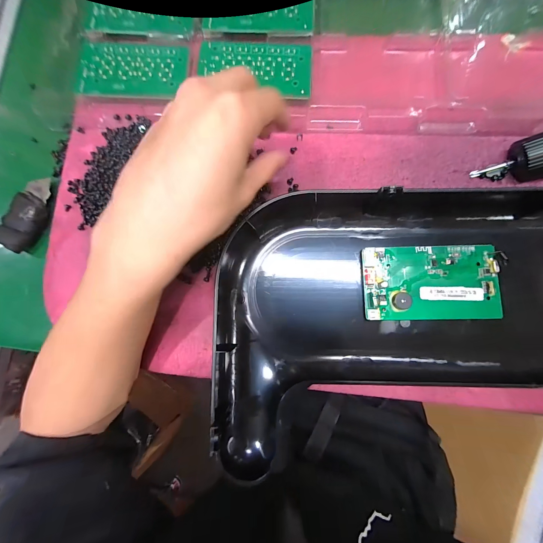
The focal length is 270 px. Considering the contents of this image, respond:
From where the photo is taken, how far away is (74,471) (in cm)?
18.3

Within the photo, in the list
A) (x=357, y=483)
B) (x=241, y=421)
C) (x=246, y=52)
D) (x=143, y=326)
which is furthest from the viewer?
(x=357, y=483)

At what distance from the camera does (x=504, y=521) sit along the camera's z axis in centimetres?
40.7

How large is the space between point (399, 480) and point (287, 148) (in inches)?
16.18

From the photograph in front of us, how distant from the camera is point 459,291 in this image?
216 millimetres

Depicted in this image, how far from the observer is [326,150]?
246 mm

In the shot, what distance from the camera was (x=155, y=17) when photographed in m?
0.260

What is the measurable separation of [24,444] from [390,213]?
1.084ft

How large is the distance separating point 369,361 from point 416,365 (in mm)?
36

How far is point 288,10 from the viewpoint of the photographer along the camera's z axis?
10.09 inches

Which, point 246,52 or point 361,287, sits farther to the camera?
point 246,52

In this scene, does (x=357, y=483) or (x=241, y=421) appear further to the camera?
(x=357, y=483)

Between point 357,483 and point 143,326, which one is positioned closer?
point 143,326

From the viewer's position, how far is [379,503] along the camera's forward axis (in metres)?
0.306

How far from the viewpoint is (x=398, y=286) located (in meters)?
0.219

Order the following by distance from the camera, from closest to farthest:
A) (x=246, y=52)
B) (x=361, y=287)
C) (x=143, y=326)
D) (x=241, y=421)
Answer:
(x=143, y=326) < (x=241, y=421) < (x=361, y=287) < (x=246, y=52)

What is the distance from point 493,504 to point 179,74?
0.730m

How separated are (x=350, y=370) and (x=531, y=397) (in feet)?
0.465

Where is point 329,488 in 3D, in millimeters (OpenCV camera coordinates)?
(67, 251, 308)

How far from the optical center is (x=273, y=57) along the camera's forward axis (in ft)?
0.823

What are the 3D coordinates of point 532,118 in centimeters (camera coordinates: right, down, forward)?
(23.4, -13.7, 23.9)

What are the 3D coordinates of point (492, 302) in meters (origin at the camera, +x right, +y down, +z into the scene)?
(0.178, 0.025, 0.214)

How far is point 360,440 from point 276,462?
220 mm
